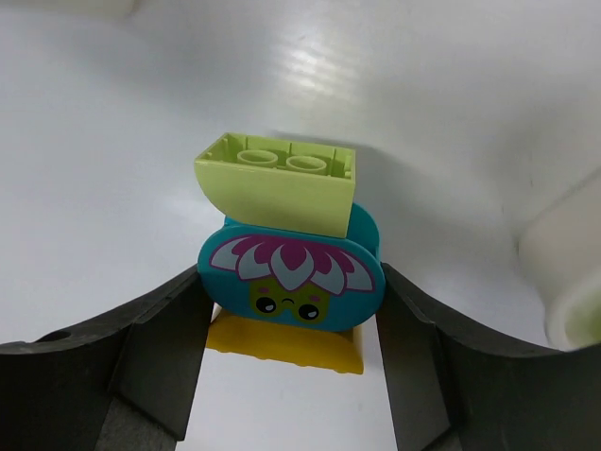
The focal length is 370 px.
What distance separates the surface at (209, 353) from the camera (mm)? 214
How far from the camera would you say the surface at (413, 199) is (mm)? 162
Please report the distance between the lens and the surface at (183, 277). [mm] 124
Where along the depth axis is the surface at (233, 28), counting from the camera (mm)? 153
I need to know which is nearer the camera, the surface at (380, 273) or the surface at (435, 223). surface at (380, 273)
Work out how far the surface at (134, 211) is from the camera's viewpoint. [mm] 192
